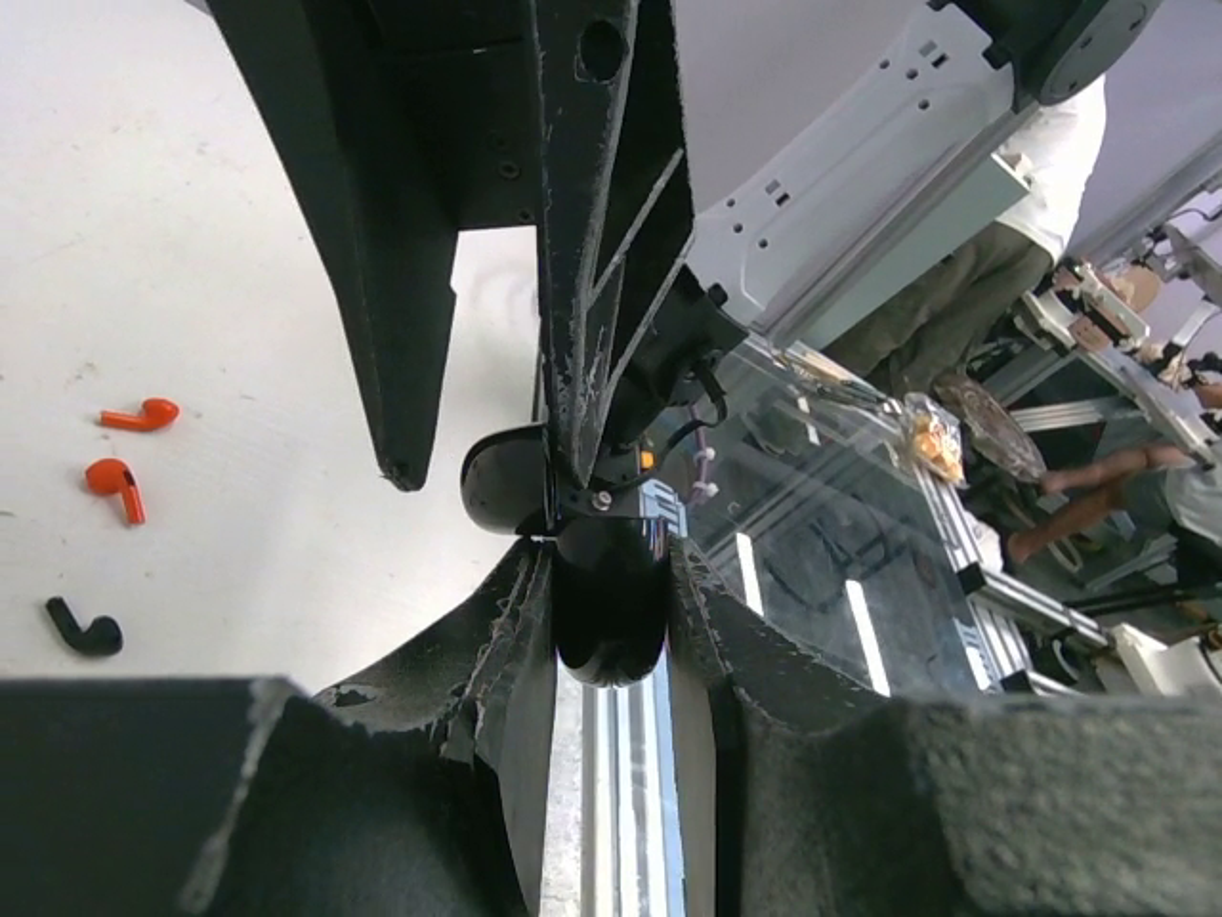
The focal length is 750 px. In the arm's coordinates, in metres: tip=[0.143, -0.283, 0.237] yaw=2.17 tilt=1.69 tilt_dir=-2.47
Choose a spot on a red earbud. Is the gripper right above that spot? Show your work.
Red earbud: pixel (107, 476)
Where the gripper would land: (295, 886)
Error right in the picture ≈ -0.130 m
Error up in the picture ≈ 0.130 m
Picture right, in the arm's axes = (cos(yaw), sin(yaw)) = (cos(2.17), sin(2.17)) = (-0.564, 0.826)
Picture up, in the arm's axes = (-sin(yaw), cos(yaw)) = (-0.826, -0.564)
Move = error right × picture right + error up × picture up = -0.130 × (-0.564, 0.826) + 0.130 × (-0.826, -0.564) = (-0.034, -0.181) m
New position = tip + move = (0.143, -0.283) + (-0.034, -0.181) = (0.109, -0.464) m
Length of the move = √((-0.034)² + (-0.181)²) = 0.184 m
Lined up (within 0.02 m)? 0.184 ≥ 0.02, so no
